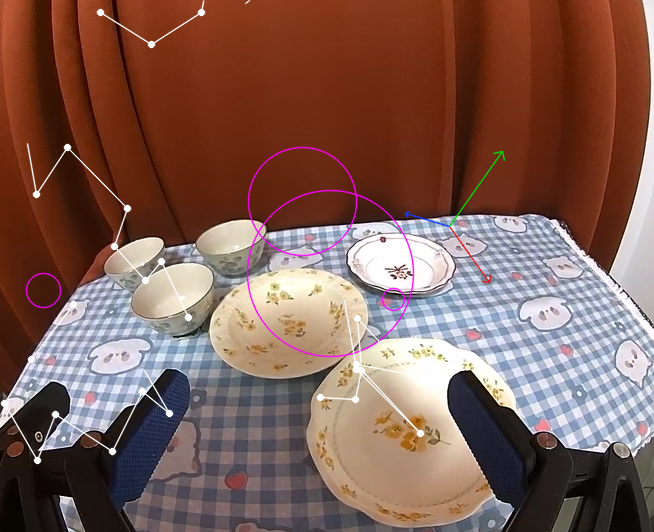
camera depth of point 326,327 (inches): 15.9
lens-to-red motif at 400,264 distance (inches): 20.7
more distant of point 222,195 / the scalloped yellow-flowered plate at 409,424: point 222,195
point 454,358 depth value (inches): 12.7
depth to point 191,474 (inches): 9.5
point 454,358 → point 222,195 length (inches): 20.2
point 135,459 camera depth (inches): 2.4
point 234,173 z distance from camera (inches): 22.6
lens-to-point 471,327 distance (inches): 15.7
